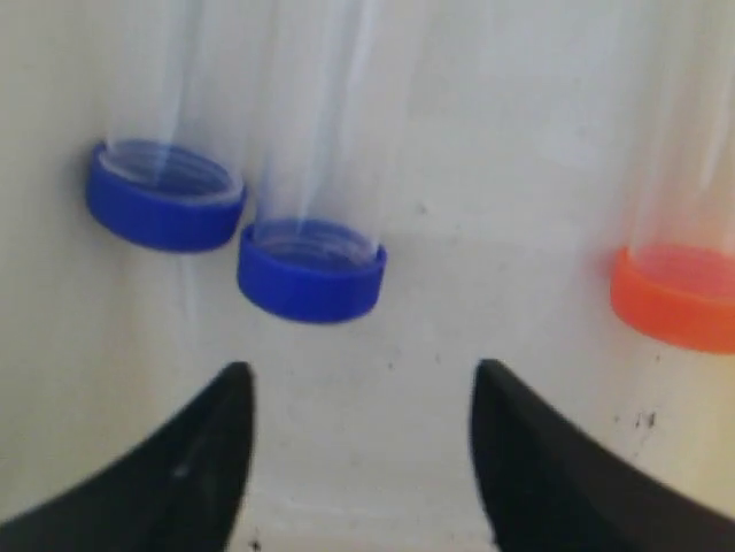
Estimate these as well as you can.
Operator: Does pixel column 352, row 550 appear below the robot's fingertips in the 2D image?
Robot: Yes.
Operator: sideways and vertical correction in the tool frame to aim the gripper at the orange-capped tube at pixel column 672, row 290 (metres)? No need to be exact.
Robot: Move the gripper 0.07 metres to the right and 0.02 metres up.
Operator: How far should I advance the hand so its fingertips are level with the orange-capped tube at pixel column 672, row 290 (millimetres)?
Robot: Approximately 8 millimetres.
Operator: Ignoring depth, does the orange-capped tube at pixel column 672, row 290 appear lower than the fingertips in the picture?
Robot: No.
